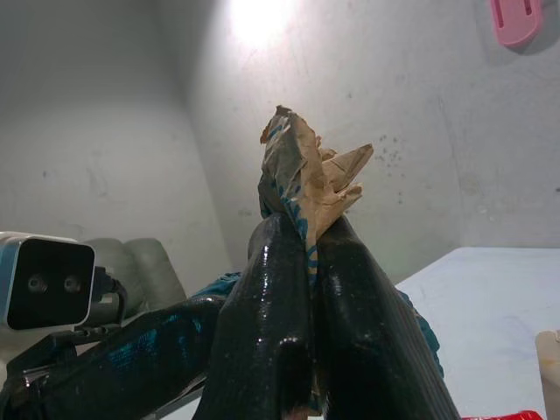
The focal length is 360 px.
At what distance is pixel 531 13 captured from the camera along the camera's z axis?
2.108 ft

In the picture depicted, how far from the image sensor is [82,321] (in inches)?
6.69

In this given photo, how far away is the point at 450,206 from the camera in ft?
2.937

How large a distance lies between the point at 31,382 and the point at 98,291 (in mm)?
68

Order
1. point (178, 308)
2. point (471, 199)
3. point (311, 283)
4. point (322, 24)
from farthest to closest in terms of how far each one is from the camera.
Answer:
point (322, 24) → point (471, 199) → point (178, 308) → point (311, 283)

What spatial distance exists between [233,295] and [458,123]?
0.912 metres

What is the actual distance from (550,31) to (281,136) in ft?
2.622

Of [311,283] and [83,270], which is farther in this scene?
[83,270]

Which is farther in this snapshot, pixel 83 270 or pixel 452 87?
pixel 452 87

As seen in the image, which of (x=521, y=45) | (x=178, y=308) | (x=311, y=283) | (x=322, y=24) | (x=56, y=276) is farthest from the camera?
(x=322, y=24)

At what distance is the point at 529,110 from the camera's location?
2.331ft

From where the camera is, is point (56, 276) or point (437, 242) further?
point (437, 242)

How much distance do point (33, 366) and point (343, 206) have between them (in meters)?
0.137

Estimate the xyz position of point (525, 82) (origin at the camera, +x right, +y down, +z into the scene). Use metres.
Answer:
(0.492, -0.251, 0.697)

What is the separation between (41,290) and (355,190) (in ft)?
0.492

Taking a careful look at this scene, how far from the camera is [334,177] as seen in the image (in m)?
0.086

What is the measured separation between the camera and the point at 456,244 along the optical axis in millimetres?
906

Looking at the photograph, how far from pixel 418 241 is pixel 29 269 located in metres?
0.968

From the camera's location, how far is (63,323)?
16.2 cm

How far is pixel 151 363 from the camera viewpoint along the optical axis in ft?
0.358

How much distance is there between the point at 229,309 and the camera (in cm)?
6.0

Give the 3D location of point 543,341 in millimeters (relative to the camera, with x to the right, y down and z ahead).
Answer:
(177, 88, 234)

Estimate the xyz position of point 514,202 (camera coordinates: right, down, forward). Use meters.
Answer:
(0.531, -0.014, 0.787)
